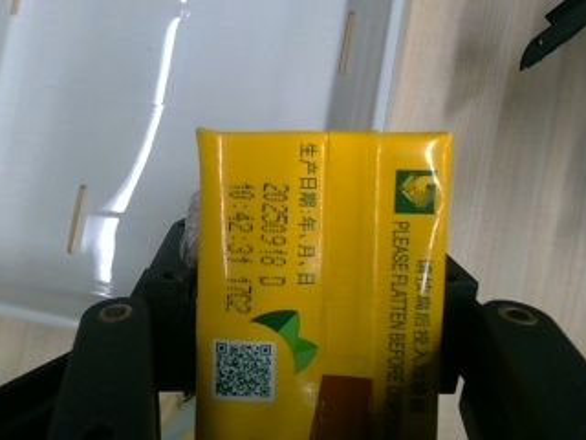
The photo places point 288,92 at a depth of 21 centimetres.
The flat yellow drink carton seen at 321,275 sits 6 centimetres from the camera.
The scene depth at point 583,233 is 22 centimetres.
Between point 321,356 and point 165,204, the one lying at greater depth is point 165,204.
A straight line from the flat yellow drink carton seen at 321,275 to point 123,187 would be 16 centimetres long.
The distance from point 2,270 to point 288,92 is 17 centimetres.
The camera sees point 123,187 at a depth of 20 centimetres.
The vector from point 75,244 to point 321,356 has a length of 17 centimetres.
